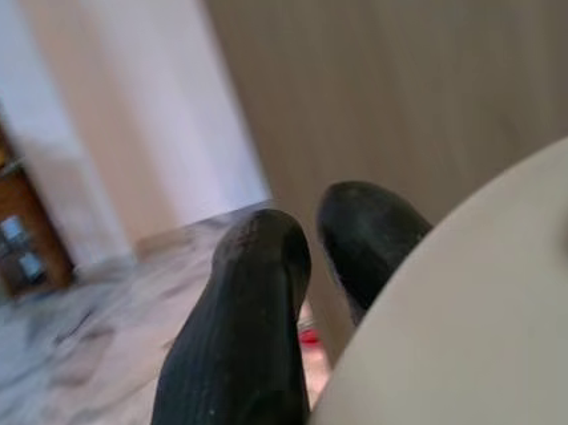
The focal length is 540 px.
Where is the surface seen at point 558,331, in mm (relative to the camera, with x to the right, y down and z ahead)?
(36, 16, 71)

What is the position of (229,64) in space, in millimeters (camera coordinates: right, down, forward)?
(-73, -196, 715)

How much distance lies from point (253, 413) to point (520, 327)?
0.047m

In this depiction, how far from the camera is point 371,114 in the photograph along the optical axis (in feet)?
2.358

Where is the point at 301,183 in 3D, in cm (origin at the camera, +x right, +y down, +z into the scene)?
(2.3, -4.0, 76.1)

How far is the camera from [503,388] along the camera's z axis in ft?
0.231

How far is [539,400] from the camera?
0.220 ft

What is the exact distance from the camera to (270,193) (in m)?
0.769

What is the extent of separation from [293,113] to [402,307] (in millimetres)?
659

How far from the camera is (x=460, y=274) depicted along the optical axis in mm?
84

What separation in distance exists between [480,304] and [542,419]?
0.72 inches

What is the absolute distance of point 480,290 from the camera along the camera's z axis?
0.081 meters

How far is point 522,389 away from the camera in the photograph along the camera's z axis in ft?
0.227

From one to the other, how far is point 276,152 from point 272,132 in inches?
1.11

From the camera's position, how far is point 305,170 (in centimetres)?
75.4

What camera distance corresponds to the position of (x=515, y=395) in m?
0.069

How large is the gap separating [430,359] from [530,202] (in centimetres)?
3.5
